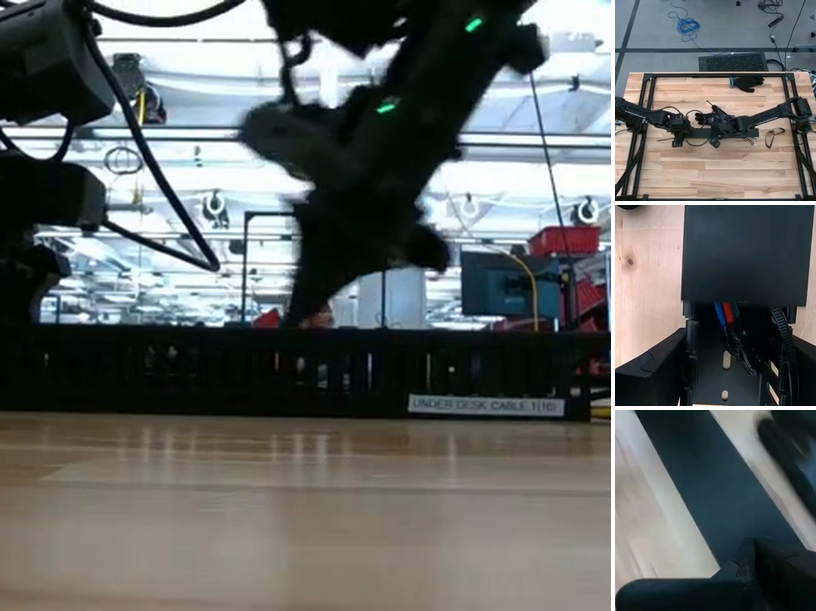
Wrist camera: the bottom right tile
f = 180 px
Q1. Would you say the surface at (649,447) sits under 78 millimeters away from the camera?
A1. no

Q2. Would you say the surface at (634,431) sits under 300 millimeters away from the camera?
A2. yes

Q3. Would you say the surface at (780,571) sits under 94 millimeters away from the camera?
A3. yes

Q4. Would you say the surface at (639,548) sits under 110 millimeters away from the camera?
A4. no

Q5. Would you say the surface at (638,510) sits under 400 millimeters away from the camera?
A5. yes

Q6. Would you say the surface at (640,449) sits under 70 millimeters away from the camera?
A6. no

